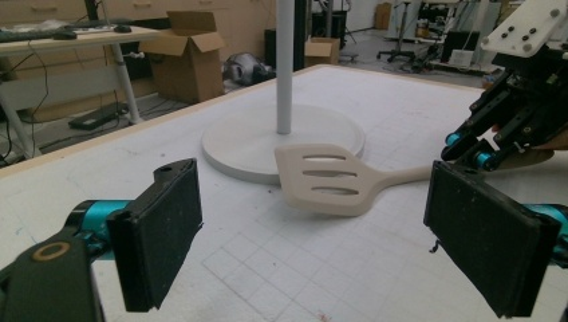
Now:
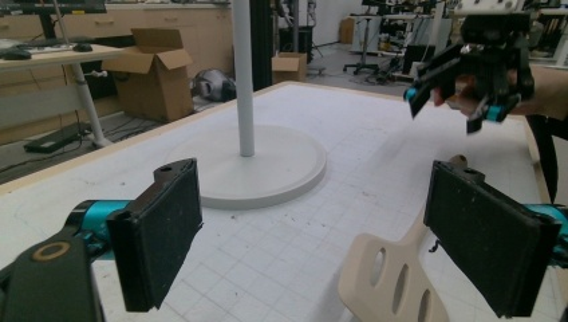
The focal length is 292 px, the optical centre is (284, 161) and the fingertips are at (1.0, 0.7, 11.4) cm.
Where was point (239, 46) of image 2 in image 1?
[281, 29]
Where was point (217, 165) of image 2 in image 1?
[253, 142]
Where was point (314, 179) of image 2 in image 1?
[352, 158]
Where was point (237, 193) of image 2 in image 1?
[274, 169]
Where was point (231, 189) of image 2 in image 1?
[268, 165]
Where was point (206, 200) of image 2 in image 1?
[243, 173]
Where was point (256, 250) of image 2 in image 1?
[293, 224]
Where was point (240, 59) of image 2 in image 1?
[282, 41]
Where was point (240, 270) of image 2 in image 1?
[277, 242]
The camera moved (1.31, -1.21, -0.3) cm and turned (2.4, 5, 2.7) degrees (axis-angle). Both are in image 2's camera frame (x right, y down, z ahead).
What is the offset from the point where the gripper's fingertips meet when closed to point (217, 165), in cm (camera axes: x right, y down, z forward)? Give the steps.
In image 1: (253, 142)
Lens distortion: small
Without the rotation = (253, 142) rotated by (-2.4, -5, -2.7) degrees = (226, 156)
Parallax in x = 226 - 217 = 9 px, too small to triangulate
Depth by eye: about 35.9 cm
Right of the camera = (x - centre x) * depth / focal length = (217 - 284) * 35.9 / 292 = -8.2 cm
Down from the camera = (y - centre y) * depth / focal length = (165 - 161) * 35.9 / 292 = 0.5 cm
From the fingertips = (right, down, depth) - fingertips = (-8.2, 0.5, 35.9) - (1.0, 0.7, 11.4) = (-9.2, -0.2, 24.5) cm
Would closing now pinch that exact spot? no
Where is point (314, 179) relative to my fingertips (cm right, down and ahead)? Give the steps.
In image 1: (352, 158)
Lens distortion: small
Without the rotation = (352, 158) rotated by (-2.4, -5, -2.7) degrees = (326, 168)
Parallax in x = 326 - 314 = 12 px
Pixels from centre = 326 - 284 = 42 px
Depth = (focal length * move right - pixels from centre * move ahead) / parallax = (292 * 1.31 - 42 * (-0.3)) / 12 = (382.52 - (-12.6)) / 12 = 395.12 / 12 = 32.9 cm
Right of the camera = (x - centre x) * depth / focal length = (314 - 284) * 32.9 / 292 = 3.4 cm
Down from the camera = (y - centre y) * depth / focal length = (179 - 161) * 32.9 / 292 = 2.0 cm
From the fingertips = (right, down, depth) - fingertips = (3.4, 2.0, 32.9) - (1.0, 0.7, 11.4) = (2.4, 1.3, 21.5) cm
Would closing now pinch that exact spot? no
